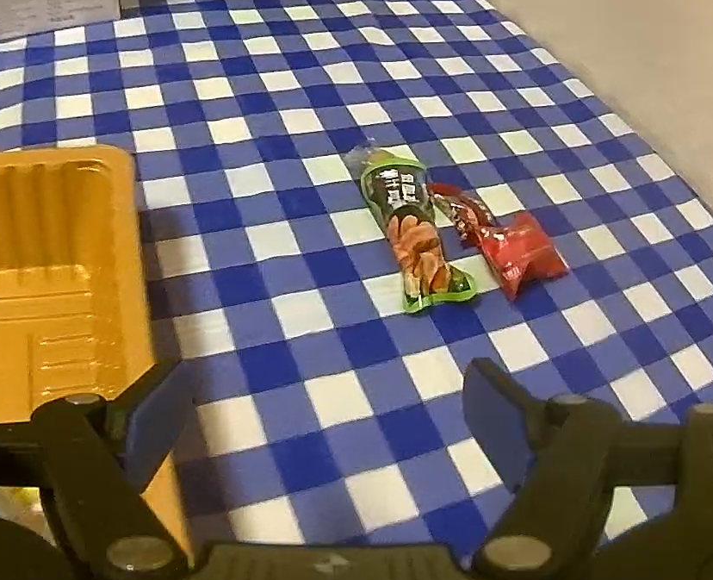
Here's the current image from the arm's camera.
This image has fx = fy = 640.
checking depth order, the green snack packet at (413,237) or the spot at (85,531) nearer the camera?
the spot at (85,531)
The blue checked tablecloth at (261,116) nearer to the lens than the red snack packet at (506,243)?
no
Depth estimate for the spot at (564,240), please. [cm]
41.8 centimetres
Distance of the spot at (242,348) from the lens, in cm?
32.7 centimetres
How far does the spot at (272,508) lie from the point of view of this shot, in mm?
275 millimetres
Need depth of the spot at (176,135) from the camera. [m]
0.425 metres
